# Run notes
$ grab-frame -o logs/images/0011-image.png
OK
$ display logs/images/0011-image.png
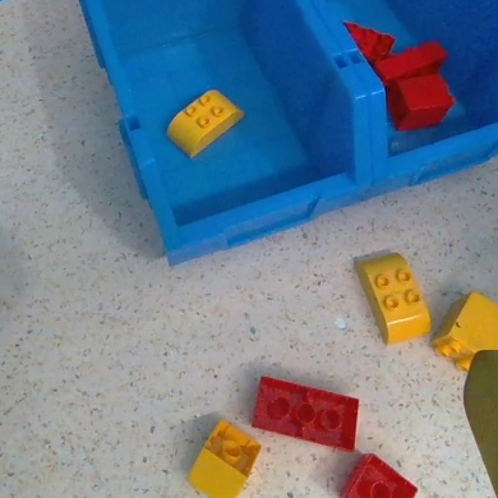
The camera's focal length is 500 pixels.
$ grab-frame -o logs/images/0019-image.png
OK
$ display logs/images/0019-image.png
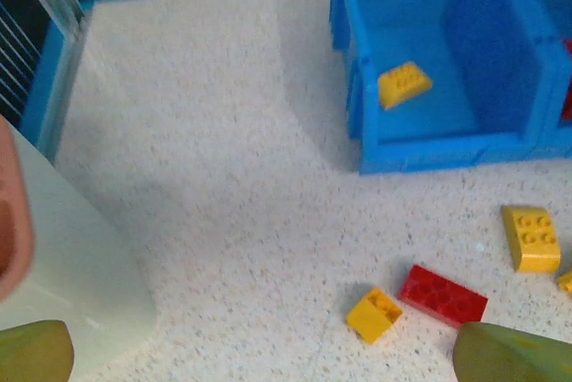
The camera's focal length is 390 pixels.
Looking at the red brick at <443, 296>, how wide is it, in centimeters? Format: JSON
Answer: {"value_cm": 3.5}
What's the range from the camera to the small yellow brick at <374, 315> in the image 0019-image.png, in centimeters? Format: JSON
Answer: {"value_cm": 32.0}
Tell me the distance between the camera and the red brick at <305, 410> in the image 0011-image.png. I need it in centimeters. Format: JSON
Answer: {"value_cm": 31.7}
